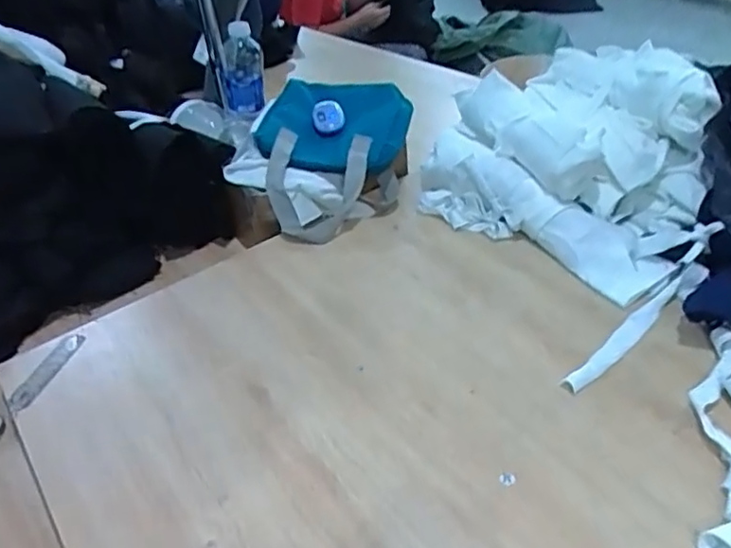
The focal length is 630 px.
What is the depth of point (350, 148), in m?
0.794
